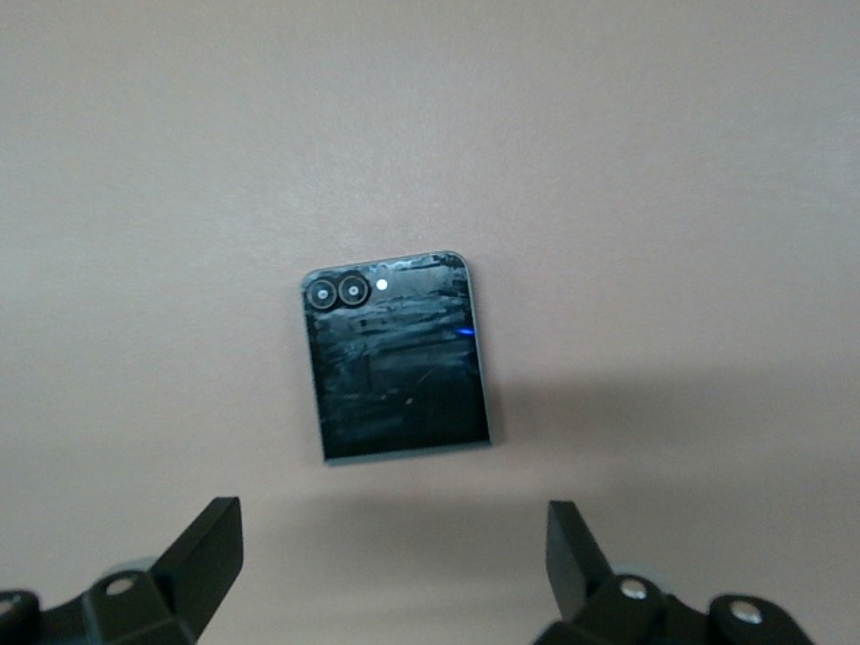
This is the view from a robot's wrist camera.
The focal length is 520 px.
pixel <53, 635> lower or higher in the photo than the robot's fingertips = Lower.
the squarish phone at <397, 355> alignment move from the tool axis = 4 mm to the left, then 39 mm up.
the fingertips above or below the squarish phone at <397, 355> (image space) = Below.
